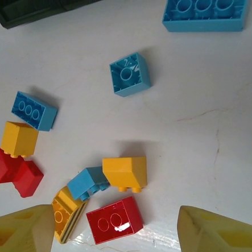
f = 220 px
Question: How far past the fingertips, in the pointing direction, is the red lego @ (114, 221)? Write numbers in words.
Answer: Eighty-five millimetres.

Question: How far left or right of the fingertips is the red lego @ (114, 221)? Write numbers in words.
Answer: One millimetre left.

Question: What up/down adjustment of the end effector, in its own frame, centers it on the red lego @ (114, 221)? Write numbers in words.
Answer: Ninety-five millimetres down.

